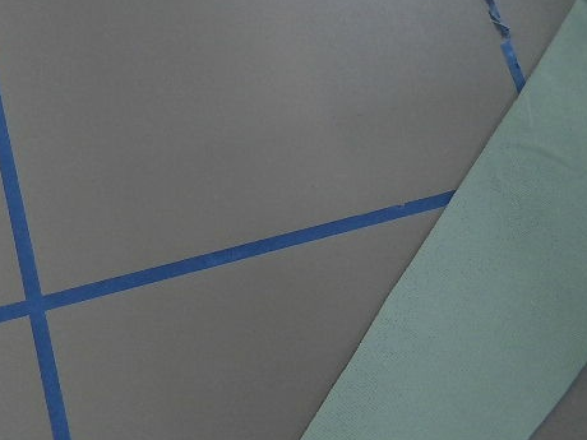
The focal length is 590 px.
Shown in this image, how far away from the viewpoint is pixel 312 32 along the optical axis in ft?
1.51

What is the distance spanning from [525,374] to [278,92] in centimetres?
27.2

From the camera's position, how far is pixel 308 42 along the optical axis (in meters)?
0.46

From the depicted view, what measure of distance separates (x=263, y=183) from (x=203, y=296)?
0.09 meters

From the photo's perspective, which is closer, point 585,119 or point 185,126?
point 185,126

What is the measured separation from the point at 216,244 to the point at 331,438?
5.90 inches

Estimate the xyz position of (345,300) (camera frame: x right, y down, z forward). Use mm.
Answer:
(36, 56, 425)

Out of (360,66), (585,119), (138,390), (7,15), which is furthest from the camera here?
(585,119)

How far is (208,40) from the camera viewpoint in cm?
44.0

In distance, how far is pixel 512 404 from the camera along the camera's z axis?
1.432 feet

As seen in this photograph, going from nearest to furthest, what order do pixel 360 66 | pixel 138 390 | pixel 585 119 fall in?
pixel 138 390, pixel 360 66, pixel 585 119

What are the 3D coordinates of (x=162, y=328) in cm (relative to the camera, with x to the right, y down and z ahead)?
(-8.7, 7.2, 39.3)

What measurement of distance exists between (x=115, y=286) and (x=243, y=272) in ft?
0.28

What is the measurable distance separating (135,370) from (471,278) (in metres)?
0.25

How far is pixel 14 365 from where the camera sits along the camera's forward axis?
0.37 metres

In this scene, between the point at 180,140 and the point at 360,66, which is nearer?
the point at 180,140

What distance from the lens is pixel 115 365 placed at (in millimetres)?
383

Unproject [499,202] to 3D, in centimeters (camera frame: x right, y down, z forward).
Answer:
(15.8, -1.4, 46.6)

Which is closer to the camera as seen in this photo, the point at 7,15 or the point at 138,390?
the point at 138,390

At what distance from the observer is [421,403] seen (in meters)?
0.42

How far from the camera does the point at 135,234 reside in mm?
401

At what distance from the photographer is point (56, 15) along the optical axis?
0.42 m

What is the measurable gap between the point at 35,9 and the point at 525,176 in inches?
15.42
